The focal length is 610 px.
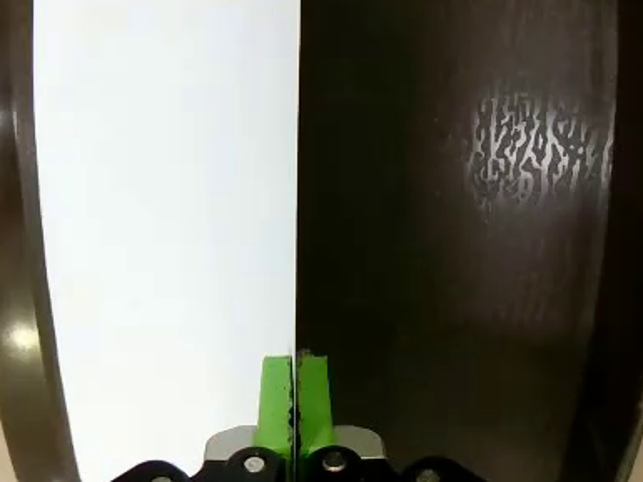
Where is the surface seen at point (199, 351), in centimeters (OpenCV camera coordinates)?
(-4.5, 4.2, 22.0)

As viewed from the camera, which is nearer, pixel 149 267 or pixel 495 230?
pixel 495 230

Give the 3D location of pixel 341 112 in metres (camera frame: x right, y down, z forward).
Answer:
(0.006, -0.036, 0.166)

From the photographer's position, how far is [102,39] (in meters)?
0.211

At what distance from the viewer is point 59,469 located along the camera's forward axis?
12.24 inches

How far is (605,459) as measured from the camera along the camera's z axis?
13.4 centimetres

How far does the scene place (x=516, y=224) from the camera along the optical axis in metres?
0.148

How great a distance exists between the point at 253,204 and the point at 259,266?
0.020 meters

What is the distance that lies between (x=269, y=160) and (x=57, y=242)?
0.430 ft

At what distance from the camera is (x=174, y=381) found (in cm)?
23.3

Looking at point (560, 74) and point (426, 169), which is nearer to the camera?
point (560, 74)

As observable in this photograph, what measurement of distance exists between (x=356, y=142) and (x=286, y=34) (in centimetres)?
3.9

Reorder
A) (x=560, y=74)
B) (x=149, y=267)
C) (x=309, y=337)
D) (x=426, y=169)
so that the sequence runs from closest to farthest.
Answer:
(x=560, y=74) < (x=426, y=169) < (x=309, y=337) < (x=149, y=267)

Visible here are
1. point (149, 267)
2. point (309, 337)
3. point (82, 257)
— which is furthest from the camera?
point (82, 257)

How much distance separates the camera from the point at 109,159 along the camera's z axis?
224 millimetres

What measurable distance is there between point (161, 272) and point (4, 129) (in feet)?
0.380

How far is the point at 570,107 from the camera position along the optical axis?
0.438 ft

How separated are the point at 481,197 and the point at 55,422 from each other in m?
0.266

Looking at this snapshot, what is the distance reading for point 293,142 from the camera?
17.7cm

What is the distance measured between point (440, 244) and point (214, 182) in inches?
3.11

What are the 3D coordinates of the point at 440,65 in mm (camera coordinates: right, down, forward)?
(31, -45, 148)

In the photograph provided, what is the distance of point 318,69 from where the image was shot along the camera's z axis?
0.167 meters
